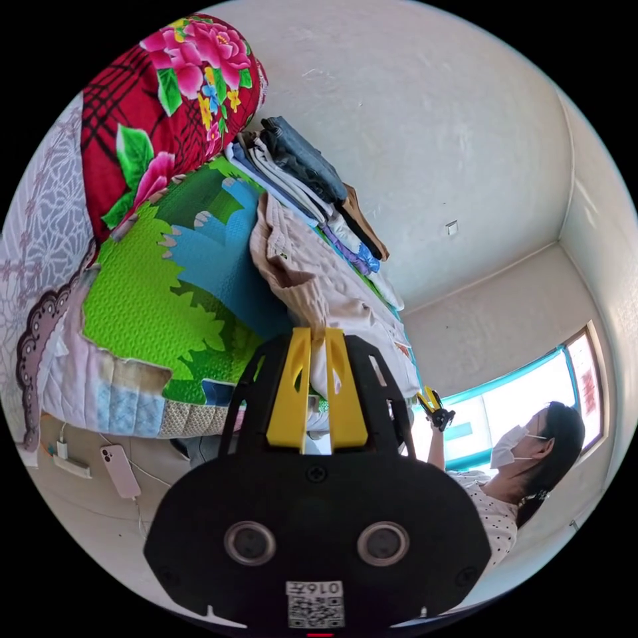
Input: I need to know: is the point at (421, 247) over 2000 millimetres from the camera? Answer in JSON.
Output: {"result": false}
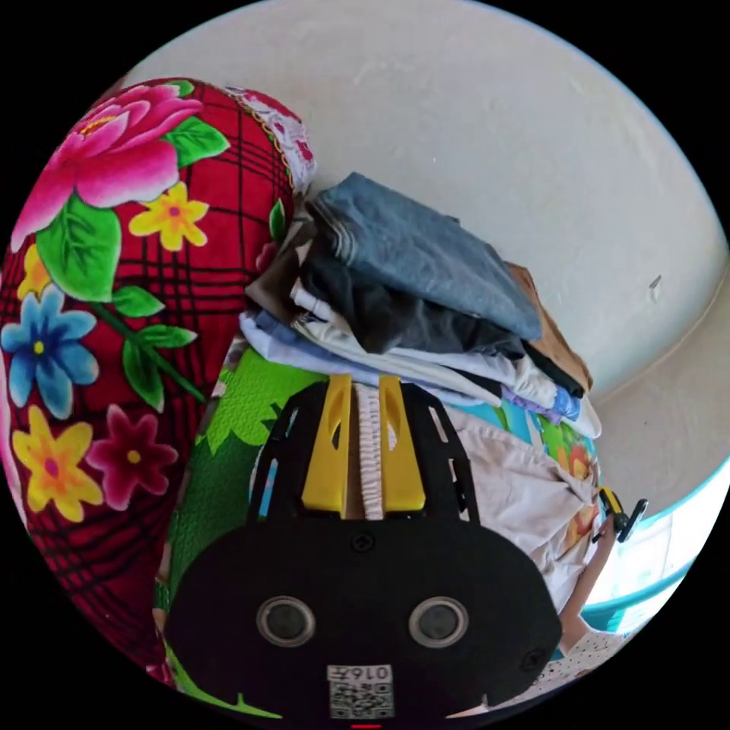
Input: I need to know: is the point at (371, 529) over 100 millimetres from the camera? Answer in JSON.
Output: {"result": false}
